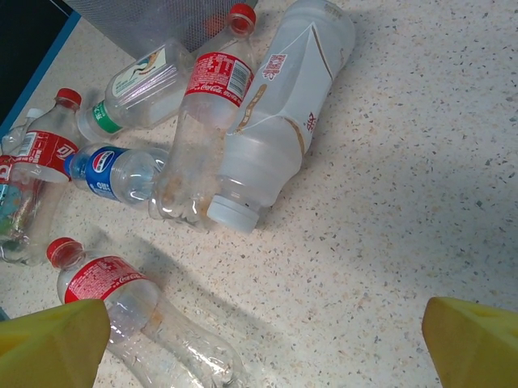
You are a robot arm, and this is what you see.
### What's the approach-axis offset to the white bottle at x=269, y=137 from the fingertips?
Around 0.162 metres

